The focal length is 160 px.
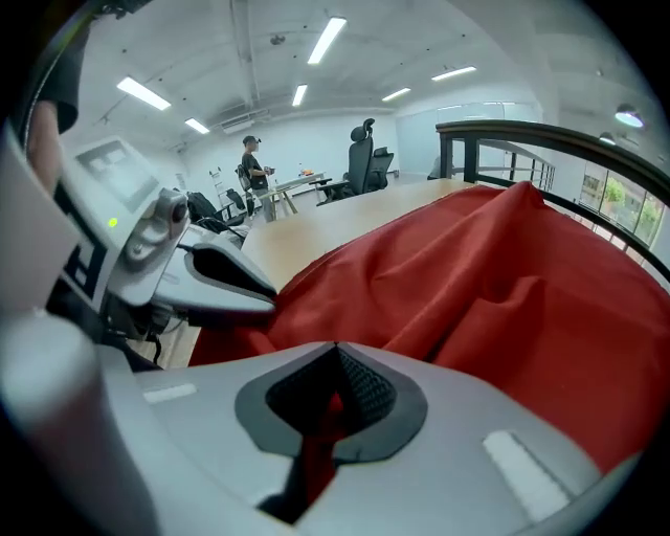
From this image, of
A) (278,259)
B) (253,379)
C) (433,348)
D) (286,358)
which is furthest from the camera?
(278,259)

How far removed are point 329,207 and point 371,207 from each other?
127 millimetres

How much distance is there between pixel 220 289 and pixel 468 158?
3.051 feet

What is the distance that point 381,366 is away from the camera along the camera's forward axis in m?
0.07

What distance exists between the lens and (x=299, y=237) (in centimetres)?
32.1

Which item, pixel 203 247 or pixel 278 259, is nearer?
pixel 203 247

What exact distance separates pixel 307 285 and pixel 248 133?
21.097ft

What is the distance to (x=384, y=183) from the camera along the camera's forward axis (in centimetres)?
242.9

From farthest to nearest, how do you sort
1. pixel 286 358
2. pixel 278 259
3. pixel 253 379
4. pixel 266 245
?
1. pixel 266 245
2. pixel 278 259
3. pixel 286 358
4. pixel 253 379

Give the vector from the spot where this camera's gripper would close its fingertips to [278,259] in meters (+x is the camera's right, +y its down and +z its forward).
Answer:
(-0.096, -0.066, 0.161)

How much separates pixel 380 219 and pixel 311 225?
0.16 meters

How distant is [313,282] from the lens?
6.91 inches

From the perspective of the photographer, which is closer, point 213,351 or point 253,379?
point 253,379

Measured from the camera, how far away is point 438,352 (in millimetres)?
109

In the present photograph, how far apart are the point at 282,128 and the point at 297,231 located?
241.53 inches

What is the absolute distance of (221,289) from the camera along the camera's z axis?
0.11 metres

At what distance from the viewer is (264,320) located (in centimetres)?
13.8

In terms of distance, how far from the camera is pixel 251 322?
12.8 centimetres

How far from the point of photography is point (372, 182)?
92.13 inches

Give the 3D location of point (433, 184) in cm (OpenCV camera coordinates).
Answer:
(36.1, -30.7, 50.2)

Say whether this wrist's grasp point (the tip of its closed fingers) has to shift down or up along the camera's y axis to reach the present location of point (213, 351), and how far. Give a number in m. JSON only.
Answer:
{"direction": "down", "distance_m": 0.026}

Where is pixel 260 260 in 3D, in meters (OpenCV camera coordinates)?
(-0.144, -0.012, 0.276)

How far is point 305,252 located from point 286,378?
22.0 cm

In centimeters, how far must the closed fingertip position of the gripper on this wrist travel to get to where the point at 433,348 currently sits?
8.8

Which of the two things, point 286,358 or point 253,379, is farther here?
point 286,358

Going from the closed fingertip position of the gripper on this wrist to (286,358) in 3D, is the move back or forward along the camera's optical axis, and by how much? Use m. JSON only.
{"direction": "back", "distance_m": 0.027}

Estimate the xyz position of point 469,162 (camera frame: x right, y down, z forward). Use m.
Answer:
(0.591, -0.465, 0.508)
